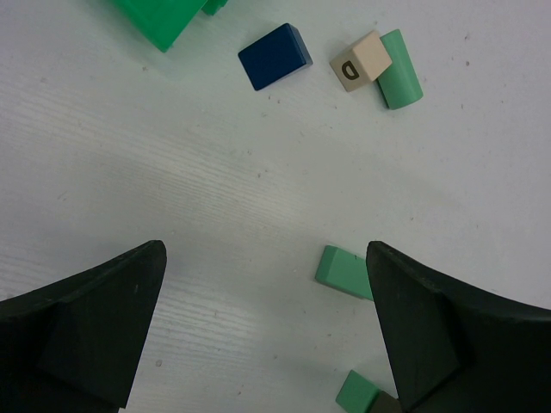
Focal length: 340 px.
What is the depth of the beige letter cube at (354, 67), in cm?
25.2
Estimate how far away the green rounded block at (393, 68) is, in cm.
26.6
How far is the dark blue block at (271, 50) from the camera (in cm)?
21.9
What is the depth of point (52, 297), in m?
0.085
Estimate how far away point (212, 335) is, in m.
0.228
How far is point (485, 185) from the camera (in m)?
0.370
